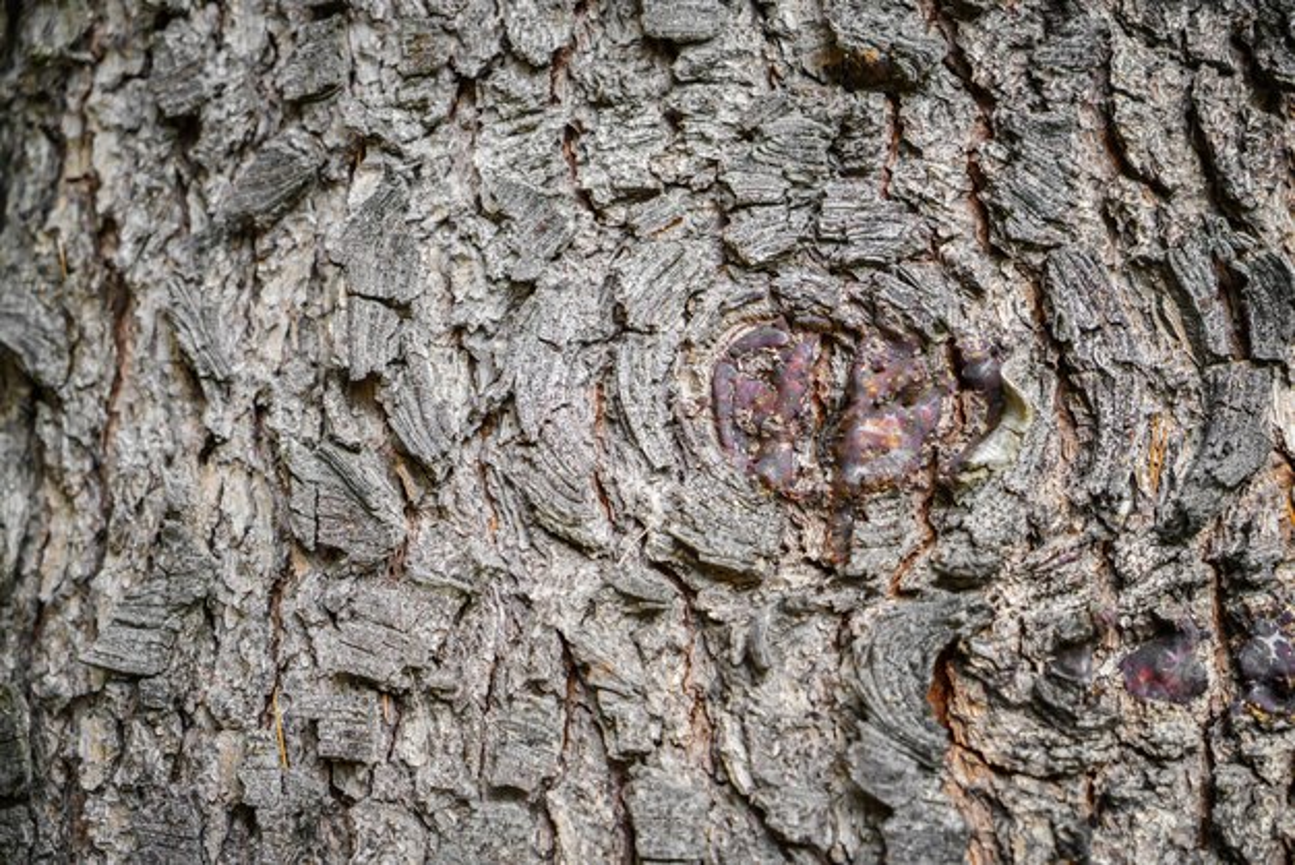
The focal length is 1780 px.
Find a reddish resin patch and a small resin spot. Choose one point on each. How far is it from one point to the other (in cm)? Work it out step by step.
Reddish resin patch: pixel (849, 414), depth ≈ 43.7 cm
Small resin spot: pixel (1165, 669), depth ≈ 43.2 cm
Offset in the image plane ≈ 9.8 cm
Depth offset = 43.7 - 43.2 = 0.5 cm
Total distance = √(offset in the image plane² + depth offset²) = √(9.8² + 0.5²) = 9.8 cm
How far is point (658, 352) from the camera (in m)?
0.44
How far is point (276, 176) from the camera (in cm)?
46.9
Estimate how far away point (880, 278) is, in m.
0.44
